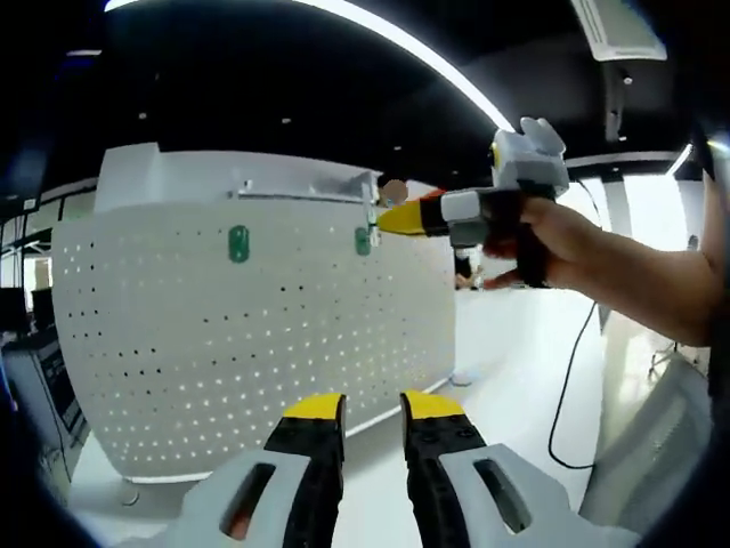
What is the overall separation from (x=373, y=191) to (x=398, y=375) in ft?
8.800

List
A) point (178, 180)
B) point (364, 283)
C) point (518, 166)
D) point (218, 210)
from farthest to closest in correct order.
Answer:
point (178, 180) > point (364, 283) > point (218, 210) > point (518, 166)

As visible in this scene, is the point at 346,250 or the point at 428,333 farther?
the point at 428,333

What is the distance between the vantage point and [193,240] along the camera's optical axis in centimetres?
22.2

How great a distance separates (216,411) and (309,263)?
0.777 ft

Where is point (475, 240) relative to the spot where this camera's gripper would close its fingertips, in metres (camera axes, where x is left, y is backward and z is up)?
(-0.092, -0.066, 0.084)

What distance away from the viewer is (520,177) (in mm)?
152

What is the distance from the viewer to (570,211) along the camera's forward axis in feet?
0.447

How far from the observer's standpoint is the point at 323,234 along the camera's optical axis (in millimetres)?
326

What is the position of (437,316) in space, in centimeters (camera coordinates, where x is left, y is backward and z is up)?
(-14.0, -47.9, -7.6)

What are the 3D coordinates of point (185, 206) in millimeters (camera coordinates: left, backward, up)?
(213, -212, 85)

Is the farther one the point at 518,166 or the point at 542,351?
the point at 542,351

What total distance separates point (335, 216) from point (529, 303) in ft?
4.237

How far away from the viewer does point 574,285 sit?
14.6 cm

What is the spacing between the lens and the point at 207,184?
2132mm

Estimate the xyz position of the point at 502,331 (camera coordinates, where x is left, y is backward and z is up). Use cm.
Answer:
(-49.4, -79.0, -19.3)

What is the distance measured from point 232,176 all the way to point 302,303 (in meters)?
2.780

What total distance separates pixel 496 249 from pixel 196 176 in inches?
117.26

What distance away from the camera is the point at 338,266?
34.0 cm

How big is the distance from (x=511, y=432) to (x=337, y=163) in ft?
11.514

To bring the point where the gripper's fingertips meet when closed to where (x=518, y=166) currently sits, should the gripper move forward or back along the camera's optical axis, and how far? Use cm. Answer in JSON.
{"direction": "forward", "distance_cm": 2.7}

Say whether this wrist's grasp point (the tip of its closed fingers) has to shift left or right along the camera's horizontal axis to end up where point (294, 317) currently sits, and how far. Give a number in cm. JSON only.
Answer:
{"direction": "left", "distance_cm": 9.3}

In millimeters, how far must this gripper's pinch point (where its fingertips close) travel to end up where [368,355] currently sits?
259

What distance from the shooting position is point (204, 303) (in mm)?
232

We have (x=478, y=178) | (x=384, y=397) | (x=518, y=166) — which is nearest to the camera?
(x=518, y=166)

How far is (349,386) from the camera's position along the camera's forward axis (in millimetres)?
351

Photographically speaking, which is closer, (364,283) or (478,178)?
(364,283)
